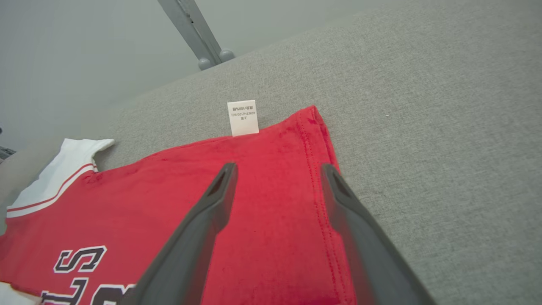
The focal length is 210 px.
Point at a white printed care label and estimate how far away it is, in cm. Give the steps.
Position in the image: (241, 109)
Endpoints: (241, 101), (245, 134)
Size in pixels = √((245 - 241)² + (134 - 101)²) = 33 px
Actual size ≈ 3.1 cm
Distance = focal length · actual size / size in pixels = 210 · 3.1 / 33 = 19.7 cm
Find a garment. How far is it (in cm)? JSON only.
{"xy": [81, 246], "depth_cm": 20.0}
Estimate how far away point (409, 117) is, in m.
0.174
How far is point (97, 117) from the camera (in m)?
0.345
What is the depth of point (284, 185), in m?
0.170
